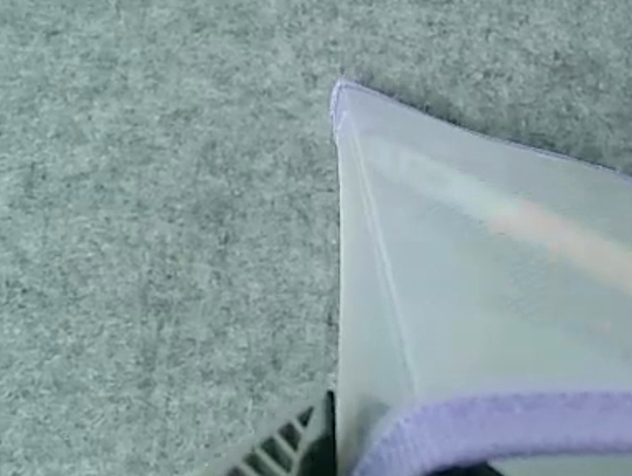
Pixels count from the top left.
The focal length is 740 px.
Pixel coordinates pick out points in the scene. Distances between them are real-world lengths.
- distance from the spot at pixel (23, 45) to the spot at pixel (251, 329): 6 inches.
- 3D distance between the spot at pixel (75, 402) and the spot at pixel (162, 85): 5 inches.
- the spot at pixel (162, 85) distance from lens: 12 inches.
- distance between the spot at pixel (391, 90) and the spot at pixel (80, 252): 5 inches.
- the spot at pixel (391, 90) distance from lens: 12 inches.
